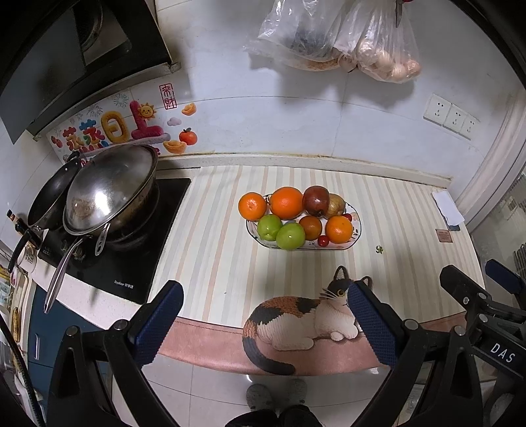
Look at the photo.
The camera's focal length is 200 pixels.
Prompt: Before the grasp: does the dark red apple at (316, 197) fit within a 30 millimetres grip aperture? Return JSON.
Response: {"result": false}

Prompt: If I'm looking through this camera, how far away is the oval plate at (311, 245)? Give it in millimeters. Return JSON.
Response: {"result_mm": 446}

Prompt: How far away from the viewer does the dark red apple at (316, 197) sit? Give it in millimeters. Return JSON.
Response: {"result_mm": 406}

